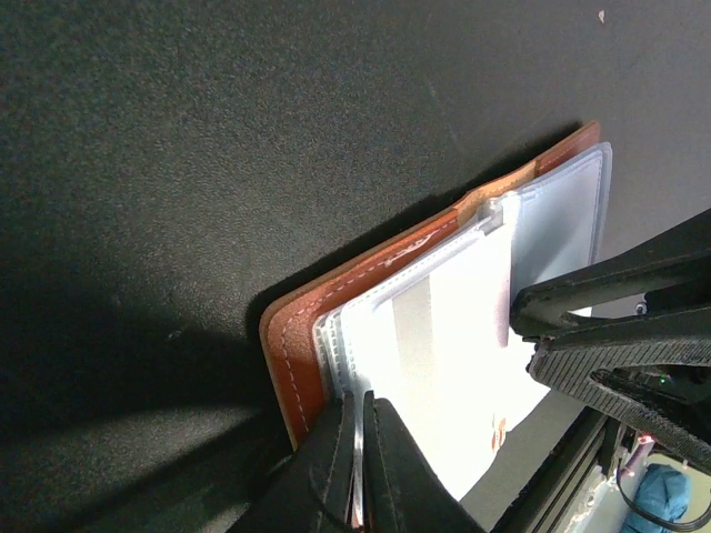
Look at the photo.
[request] What's the camera's distance to the spot at column 568, row 446?
[reply] About 0.301 metres
[request] The spot at column 57, row 493 — depth?
[reply] About 0.062 metres
[request] Say the depth of the spot at column 443, row 134.
[reply] About 0.106 metres
